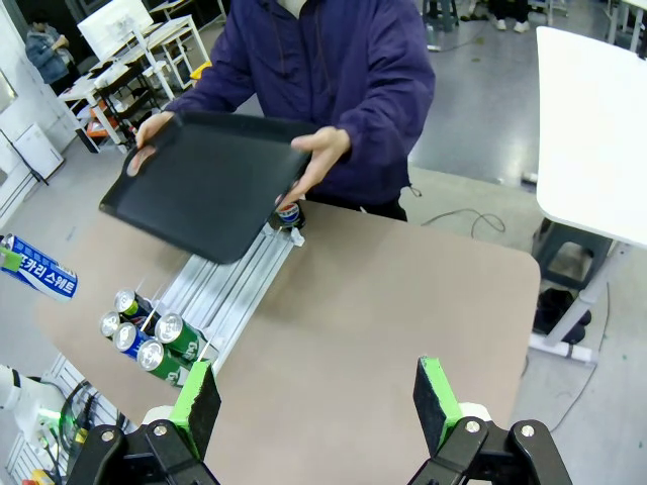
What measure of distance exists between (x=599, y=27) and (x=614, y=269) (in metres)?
4.011

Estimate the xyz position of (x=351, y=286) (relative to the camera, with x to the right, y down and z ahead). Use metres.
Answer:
(0.049, 0.063, 0.668)

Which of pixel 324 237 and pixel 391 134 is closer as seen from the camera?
pixel 391 134

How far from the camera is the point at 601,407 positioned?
1.101 metres

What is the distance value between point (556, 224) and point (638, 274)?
2.431ft

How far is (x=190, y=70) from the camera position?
3.251 metres

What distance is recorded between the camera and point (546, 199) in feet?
2.266

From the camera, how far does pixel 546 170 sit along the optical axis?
28.95 inches

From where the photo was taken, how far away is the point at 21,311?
2082 millimetres

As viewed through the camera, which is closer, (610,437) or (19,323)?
(610,437)

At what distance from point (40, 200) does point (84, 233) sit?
2.861m

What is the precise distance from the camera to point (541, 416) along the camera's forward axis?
117.4cm

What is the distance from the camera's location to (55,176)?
120.63 inches

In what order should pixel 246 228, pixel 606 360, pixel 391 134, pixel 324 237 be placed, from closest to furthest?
pixel 246 228, pixel 391 134, pixel 324 237, pixel 606 360

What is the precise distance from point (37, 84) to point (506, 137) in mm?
4401

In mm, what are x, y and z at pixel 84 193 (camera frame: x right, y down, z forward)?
(-2054, -501, 2657)

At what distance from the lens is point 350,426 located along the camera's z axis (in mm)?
526

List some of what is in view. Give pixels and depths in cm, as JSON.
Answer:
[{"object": "person", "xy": [333, 61], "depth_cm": 63.5}, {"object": "can", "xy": [39, 268], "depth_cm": 39.7}, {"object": "tray", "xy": [207, 182], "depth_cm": 58.7}]
